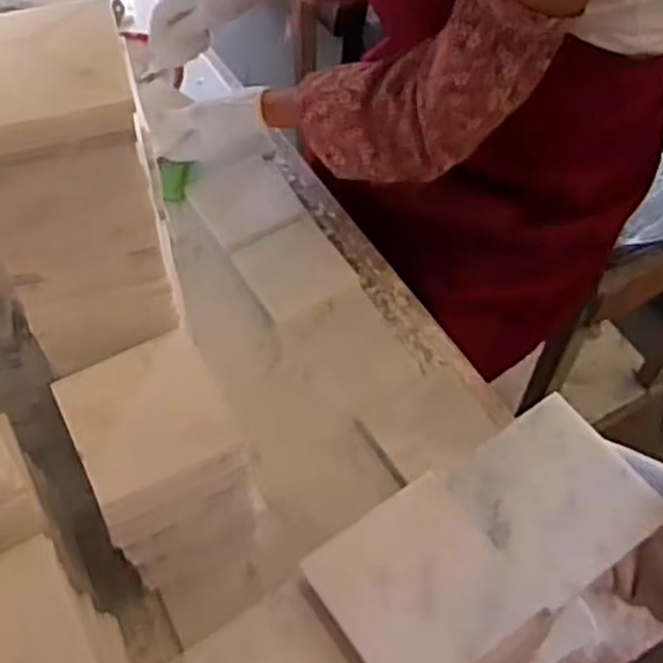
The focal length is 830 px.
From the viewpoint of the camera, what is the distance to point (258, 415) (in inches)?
31.05

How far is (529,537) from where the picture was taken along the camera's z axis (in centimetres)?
50.4

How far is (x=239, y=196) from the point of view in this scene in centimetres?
95.7

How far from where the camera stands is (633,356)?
1591mm

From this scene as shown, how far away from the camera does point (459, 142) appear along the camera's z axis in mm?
806

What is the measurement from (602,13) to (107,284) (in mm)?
521

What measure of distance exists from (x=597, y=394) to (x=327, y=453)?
0.969 m

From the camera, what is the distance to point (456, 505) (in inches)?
19.97

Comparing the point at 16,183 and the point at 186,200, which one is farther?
the point at 186,200

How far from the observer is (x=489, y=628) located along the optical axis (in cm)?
47.1

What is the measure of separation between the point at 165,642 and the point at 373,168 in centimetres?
48.8

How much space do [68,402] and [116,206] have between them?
0.142 metres

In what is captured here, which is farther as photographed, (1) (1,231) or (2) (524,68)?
(2) (524,68)

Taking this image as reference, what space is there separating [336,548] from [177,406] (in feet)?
0.540

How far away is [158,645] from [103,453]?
240mm

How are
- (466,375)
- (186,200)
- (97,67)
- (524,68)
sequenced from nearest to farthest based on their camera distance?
(97,67) → (524,68) → (466,375) → (186,200)

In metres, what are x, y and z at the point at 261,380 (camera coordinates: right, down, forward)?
(-0.068, 0.048, 0.812)

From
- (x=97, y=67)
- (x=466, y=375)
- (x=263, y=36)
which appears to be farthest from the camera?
(x=263, y=36)

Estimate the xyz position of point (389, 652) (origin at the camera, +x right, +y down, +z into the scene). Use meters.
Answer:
(0.032, 0.177, 0.466)

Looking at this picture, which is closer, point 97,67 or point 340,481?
point 97,67

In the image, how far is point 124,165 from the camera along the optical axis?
1.606 ft

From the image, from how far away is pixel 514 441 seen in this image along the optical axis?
20.90 inches

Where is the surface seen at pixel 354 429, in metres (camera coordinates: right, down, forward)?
(0.021, 0.092, 0.787)
